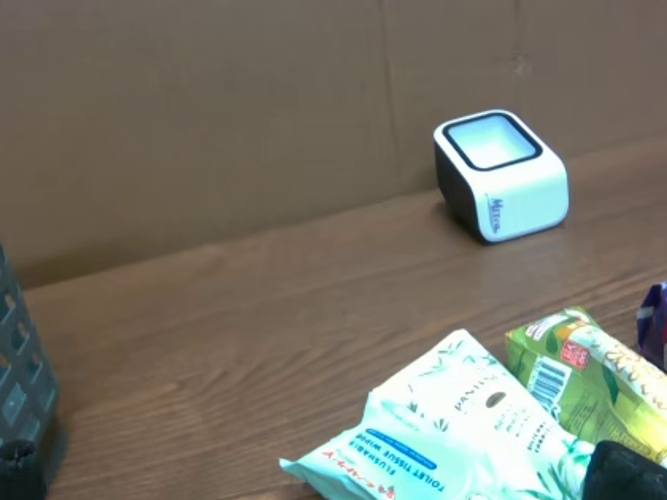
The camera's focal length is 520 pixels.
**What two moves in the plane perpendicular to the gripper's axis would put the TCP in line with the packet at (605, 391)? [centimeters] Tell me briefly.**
It's 15cm to the right and 9cm down.

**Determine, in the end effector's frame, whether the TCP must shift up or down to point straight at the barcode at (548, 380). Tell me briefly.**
Shift down.

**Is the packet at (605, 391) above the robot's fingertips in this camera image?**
Yes.

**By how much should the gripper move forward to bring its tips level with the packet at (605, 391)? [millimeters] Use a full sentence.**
In the gripper's forward direction, the gap from the tips to the packet at (605, 391) measures 137mm.

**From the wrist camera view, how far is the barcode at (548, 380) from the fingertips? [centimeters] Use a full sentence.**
The distance from the fingertips to the barcode at (548, 380) is 24cm.

